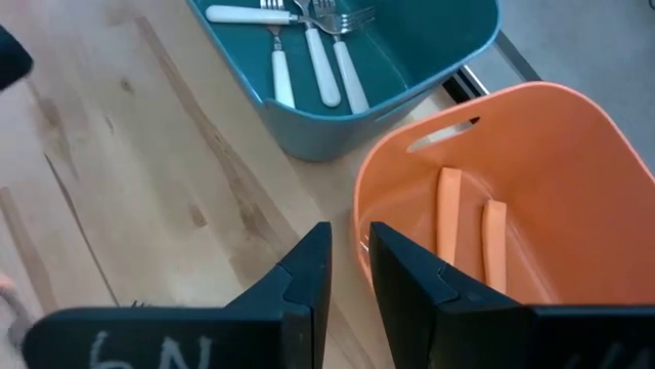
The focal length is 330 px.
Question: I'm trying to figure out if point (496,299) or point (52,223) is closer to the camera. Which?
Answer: Point (496,299) sits closer.

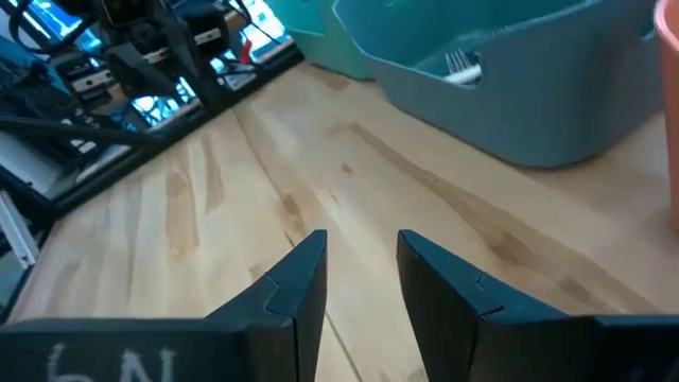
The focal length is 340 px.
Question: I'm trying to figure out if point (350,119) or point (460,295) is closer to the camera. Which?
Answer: Point (460,295) sits closer.

